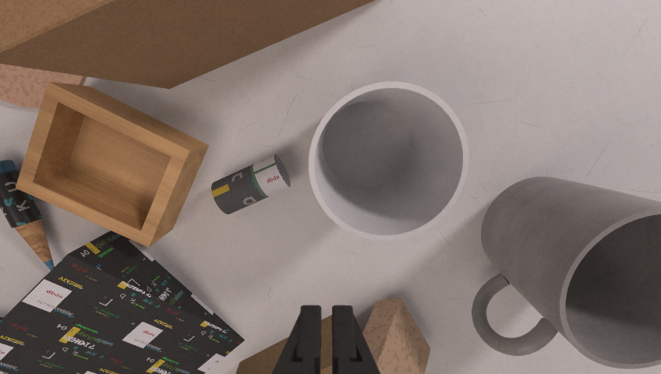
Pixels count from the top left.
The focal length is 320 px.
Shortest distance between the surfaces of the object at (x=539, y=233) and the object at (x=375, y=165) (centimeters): 7 centimeters
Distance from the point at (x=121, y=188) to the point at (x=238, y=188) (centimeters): 9 centimeters
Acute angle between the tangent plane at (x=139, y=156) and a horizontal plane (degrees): 0 deg
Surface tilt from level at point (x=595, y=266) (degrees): 87 deg
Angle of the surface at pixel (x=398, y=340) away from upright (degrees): 31 deg
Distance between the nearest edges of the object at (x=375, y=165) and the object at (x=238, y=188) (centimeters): 3 centimeters
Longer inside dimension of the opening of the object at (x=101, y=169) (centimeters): 7 centimeters
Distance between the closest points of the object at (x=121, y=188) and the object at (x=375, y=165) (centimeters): 8 centimeters
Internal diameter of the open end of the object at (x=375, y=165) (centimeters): 7 centimeters
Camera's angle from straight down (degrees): 13 deg
